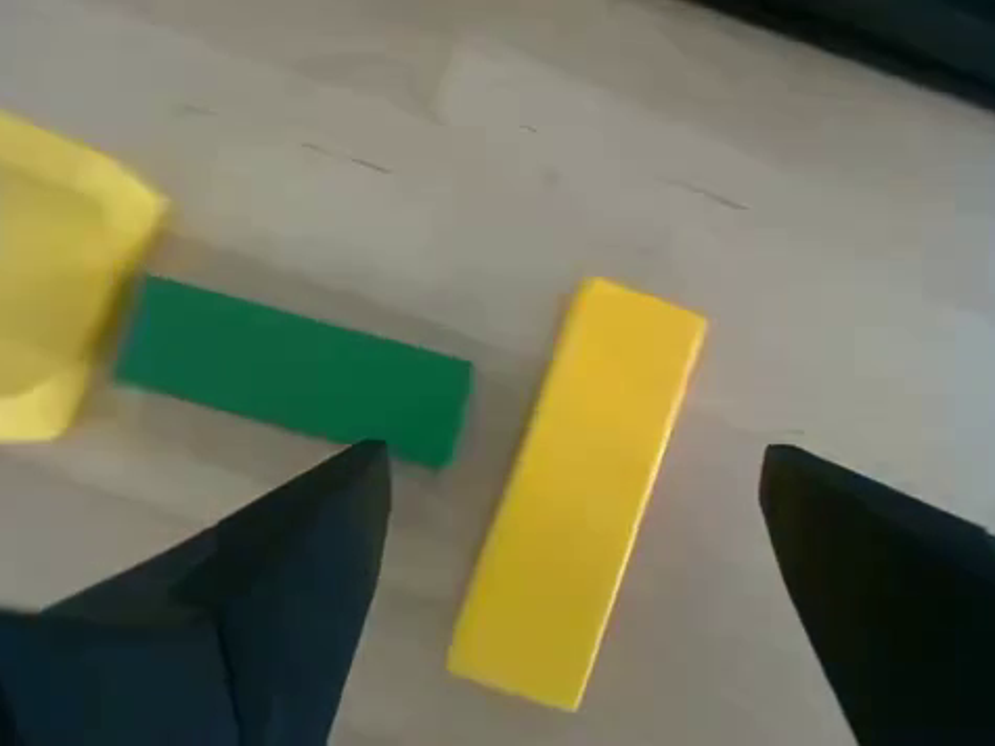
If every pixel's x is replaced by image width minus x, does the adjacent green bar at (294, 369) then sit to the left or right of the yellow bar at (581, 489)? Answer: right
If the yellow bar at (581, 489) is going to bump into the adjacent green bar at (294, 369) by moving sideways, it has to move which way in the picture, right or left? Answer: left
